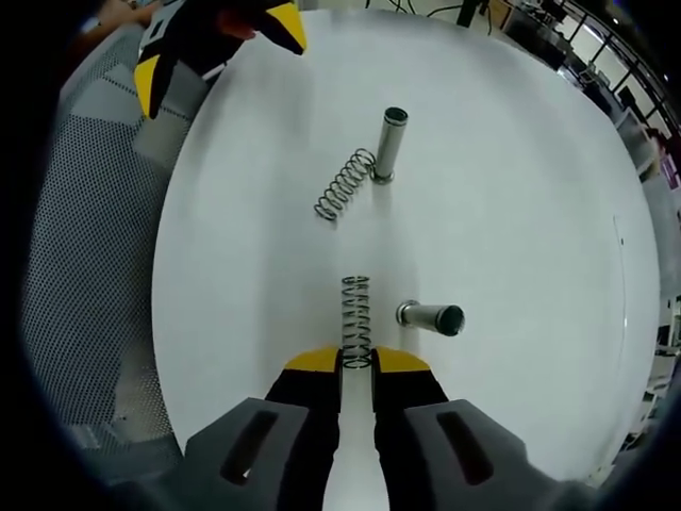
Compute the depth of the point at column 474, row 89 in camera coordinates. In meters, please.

0.179

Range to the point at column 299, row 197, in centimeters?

14.1

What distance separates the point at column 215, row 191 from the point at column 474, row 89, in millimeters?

283

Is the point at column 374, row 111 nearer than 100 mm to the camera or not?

No

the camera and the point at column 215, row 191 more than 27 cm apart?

No

